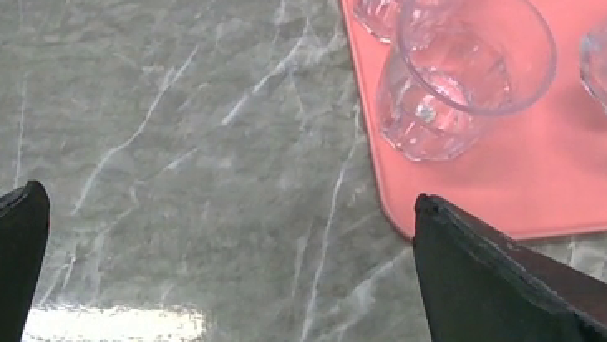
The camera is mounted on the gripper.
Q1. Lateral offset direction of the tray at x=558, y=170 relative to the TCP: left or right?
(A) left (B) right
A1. (B) right

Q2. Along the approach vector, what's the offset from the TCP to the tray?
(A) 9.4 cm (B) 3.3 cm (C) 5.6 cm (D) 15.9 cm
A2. (D) 15.9 cm

